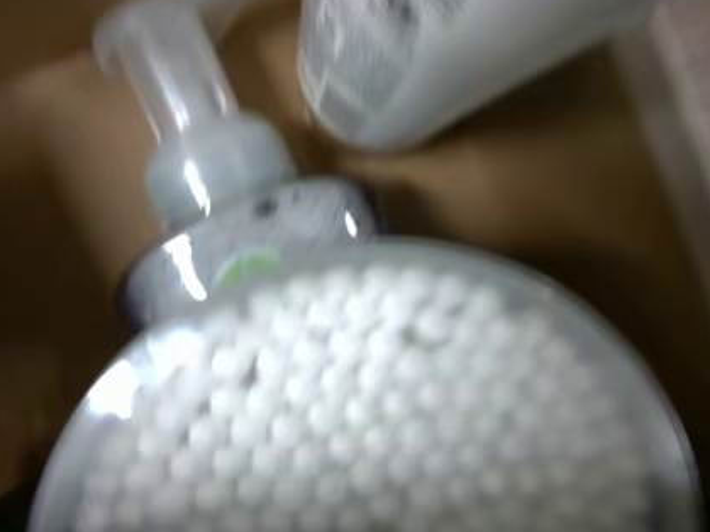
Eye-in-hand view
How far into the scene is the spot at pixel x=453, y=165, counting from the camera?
20 centimetres
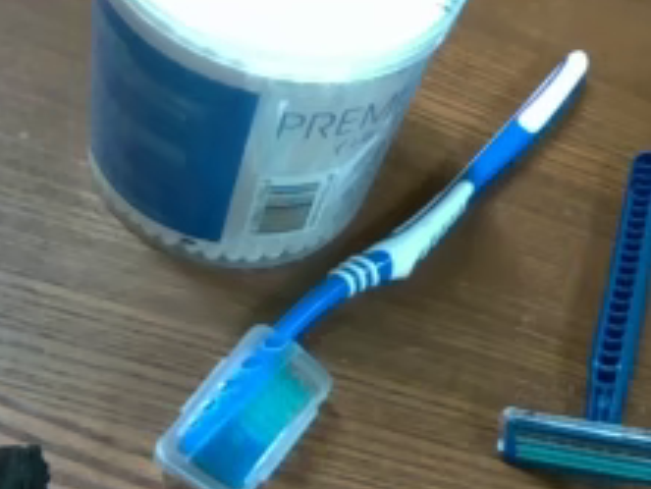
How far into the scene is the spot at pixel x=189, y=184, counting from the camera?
22 centimetres
